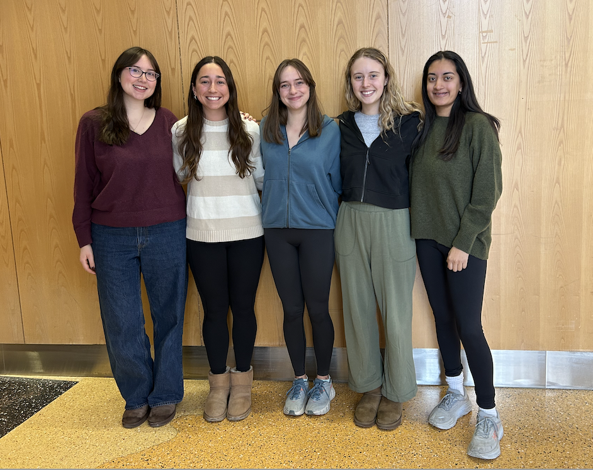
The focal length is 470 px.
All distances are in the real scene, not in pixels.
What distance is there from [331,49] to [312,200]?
0.80m

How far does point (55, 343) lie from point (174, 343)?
3.14 feet

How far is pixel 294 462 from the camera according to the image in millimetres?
1933

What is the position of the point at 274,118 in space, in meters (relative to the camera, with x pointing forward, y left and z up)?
(2.12, 0.10, 0.53)

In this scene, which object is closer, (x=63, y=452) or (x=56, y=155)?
(x=63, y=452)

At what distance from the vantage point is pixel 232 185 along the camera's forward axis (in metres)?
2.14

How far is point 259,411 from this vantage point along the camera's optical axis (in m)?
2.33

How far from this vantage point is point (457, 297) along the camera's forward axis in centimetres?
196

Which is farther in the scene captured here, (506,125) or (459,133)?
(506,125)

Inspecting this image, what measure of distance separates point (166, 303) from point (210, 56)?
1.21m

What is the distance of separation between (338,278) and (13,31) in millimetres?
2163

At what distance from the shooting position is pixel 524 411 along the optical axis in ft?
7.33

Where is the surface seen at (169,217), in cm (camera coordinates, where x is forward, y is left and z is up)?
(214, 58, 8)

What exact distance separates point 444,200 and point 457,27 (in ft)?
2.96

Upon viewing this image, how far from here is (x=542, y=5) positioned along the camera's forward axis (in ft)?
7.08

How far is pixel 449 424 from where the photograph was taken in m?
2.11

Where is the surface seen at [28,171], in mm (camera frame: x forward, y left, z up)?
(2580, 1484, 351)

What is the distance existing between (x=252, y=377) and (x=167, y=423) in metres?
0.48

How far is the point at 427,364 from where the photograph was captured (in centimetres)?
251

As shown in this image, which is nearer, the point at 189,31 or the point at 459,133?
the point at 459,133

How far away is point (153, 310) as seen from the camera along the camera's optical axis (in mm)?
2281
